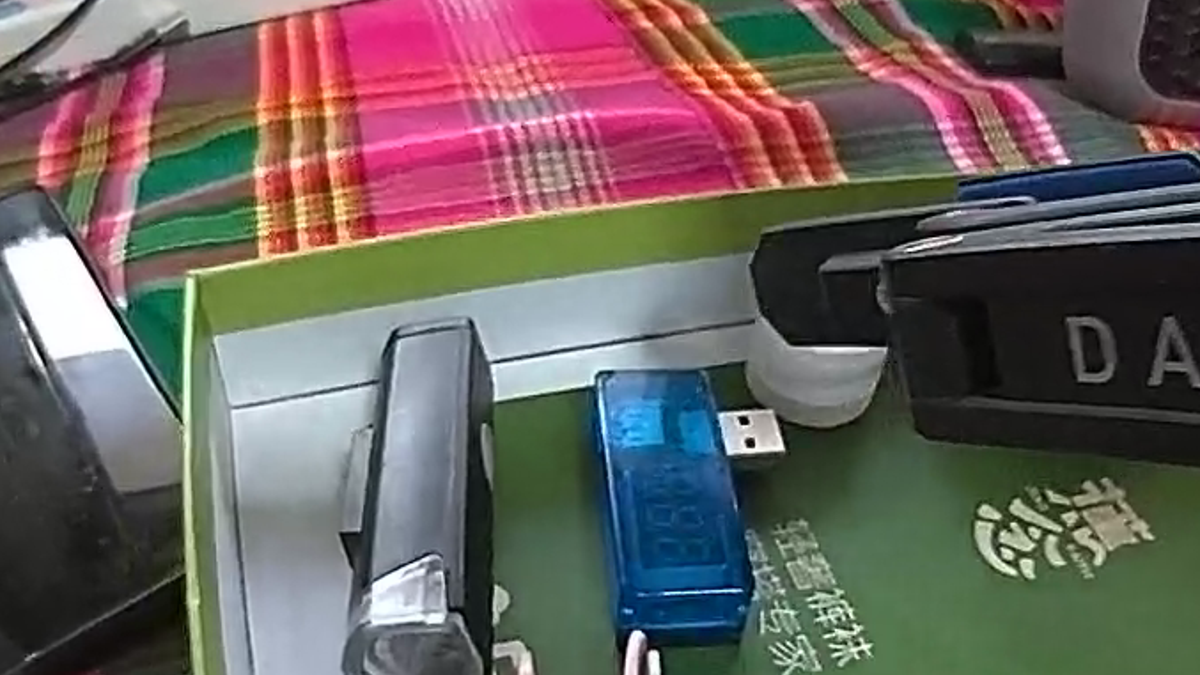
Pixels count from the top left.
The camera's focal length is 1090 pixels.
> Suppose the robot picks up the black phone, then the blue USB meter. Which way does its hand move between the picks, right or left?
right
> If your gaze crosses the photo side to side and lands on the black phone earlier than the blue USB meter, which edge is it heading toward, left or right?
right
